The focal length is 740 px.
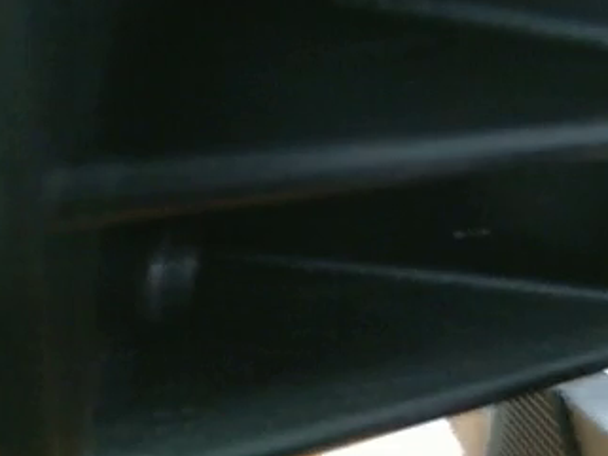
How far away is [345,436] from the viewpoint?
4.8cm

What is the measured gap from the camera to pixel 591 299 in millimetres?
55

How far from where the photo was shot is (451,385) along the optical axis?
0.167 feet

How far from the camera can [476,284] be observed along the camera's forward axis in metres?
0.05

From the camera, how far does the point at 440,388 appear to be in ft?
0.17

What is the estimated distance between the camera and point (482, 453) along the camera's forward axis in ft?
0.35
